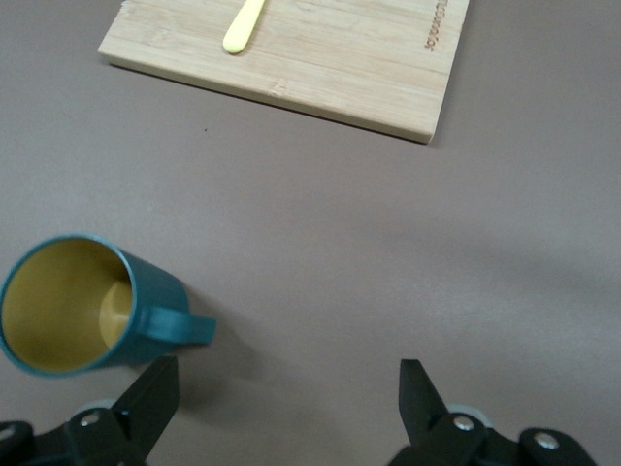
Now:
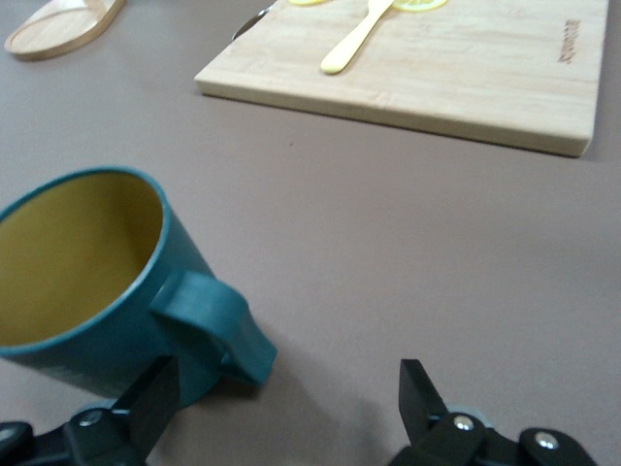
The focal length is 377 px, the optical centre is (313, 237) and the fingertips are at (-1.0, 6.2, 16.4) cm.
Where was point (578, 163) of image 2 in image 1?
[427, 149]
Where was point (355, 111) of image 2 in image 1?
[258, 96]
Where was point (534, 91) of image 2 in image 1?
[401, 82]
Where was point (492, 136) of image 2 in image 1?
[366, 125]
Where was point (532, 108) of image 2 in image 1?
[396, 101]
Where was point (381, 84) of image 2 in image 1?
[279, 69]
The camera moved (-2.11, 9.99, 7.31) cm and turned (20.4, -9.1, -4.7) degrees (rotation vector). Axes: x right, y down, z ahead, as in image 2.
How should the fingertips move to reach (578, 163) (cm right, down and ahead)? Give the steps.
Same point in image 1: (427, 149)
Lens distortion: small
With the camera's turn undone = (427, 149) rotated by (-20.4, 9.1, 4.7) degrees = (496, 297)
Disparity in y = 297 - 163 = 134 px
Pixels from centre = 297 - 237 = 60 px
Depth = (focal length · move down - pixels from centre · move ahead) / disparity = (377 · 9.99 - 60 · 7.31) / 134 = (3766.23 - 438.6) / 134 = 3327.63 / 134 = 24.8 cm
Right of the camera ≈ 17.6 cm
Down from the camera ≈ -4.9 cm
From the fingertips = (right, down, depth) - fingertips = (17.6, -4.9, 24.8) - (-1.0, 6.2, 16.4) = (18.6, -11.1, 8.4) cm
Would the fingertips close on that exact spot? no
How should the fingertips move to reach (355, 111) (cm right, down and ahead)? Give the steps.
Same point in image 1: (258, 96)
Lens distortion: small
With the camera's turn undone = (258, 96) rotated by (-20.4, 9.1, 4.7) degrees = (326, 236)
Disparity in y = 236 - 111 = 125 px
Pixels from centre = 236 - 237 = -1 px
Depth = (focal length · move down - pixels from centre · move ahead) / disparity = (377 · 9.99 - (-1) · 7.31) / 125 = (3766.23 - (-7.31)) / 125 = 3773.54 / 125 = 30.2 cm
Right of the camera = (x - centre x) · depth / focal length = (355 - 313) · 30.2 / 377 = 3.4 cm
Down from the camera = (y - centre y) · depth / focal length = (111 - 237) · 30.2 / 377 = -10.1 cm
From the fingertips = (right, down, depth) - fingertips = (3.4, -10.1, 30.2) - (-1.0, 6.2, 16.4) = (4.4, -16.3, 13.8) cm
Would the fingertips close on that exact spot? no
